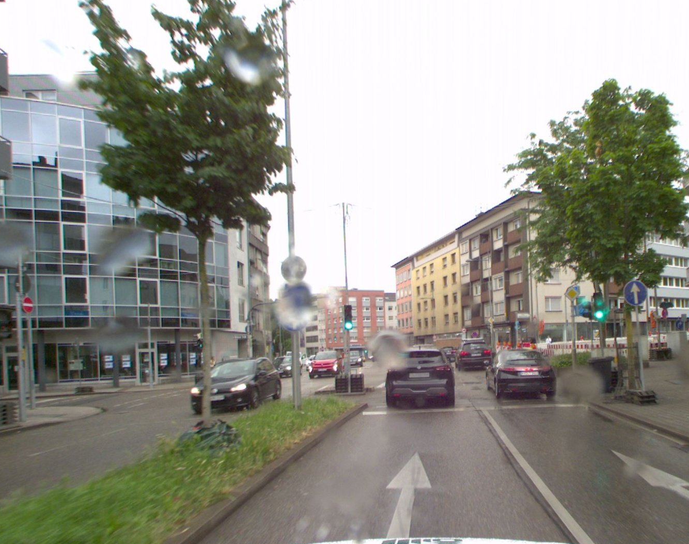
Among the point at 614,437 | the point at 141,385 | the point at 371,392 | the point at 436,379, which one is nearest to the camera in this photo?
the point at 614,437

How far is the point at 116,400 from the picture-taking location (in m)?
22.0

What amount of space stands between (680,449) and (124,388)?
30784 mm

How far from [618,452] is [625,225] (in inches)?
320

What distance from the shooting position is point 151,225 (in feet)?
22.1

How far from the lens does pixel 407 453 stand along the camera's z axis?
22.8 ft

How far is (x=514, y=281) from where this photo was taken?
54070 mm

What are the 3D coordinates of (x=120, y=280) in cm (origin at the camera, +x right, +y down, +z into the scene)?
(-1320, 69, 3277)

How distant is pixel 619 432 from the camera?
7.86m

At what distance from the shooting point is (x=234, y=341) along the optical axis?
41372 mm

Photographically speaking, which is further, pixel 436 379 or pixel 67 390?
pixel 67 390

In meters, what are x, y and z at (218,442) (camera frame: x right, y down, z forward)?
(-1.51, 2.06, 6.16)

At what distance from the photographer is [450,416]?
10.5 metres

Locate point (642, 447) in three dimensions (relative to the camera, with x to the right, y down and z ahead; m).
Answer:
(4.45, 2.55, 6.64)

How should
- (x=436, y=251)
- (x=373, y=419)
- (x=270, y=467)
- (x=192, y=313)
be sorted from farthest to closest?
(x=436, y=251) → (x=192, y=313) → (x=373, y=419) → (x=270, y=467)

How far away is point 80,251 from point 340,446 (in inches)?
1127

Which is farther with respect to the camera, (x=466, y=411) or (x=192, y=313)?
(x=192, y=313)

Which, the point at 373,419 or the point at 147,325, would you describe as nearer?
the point at 373,419

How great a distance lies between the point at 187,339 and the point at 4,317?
65.7ft

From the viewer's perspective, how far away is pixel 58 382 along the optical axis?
1233 inches

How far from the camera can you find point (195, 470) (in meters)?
5.48

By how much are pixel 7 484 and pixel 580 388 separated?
47.3ft

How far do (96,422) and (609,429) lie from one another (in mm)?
12719
